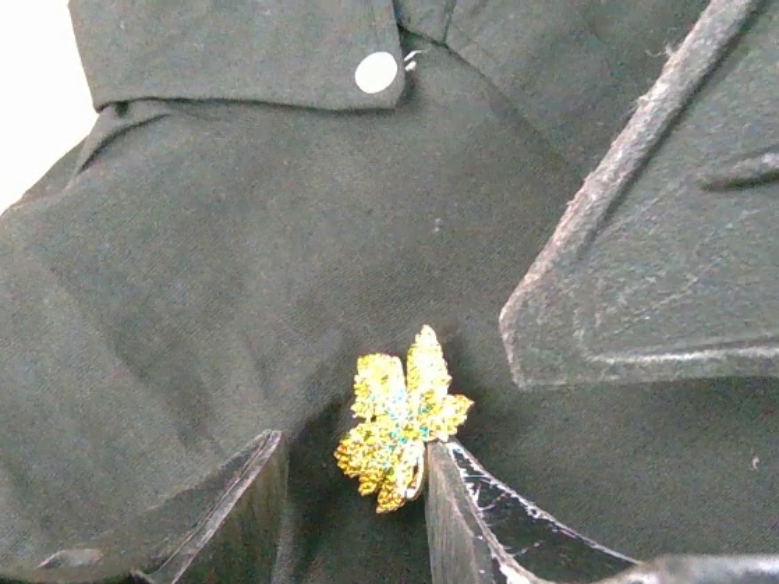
Prompt: I need the distance between the fingertips and the golden maple-leaf brooch. Answer in inches. Answer in a sentence.
Response: The golden maple-leaf brooch is located 0.7 inches from the end effector's fingertips.

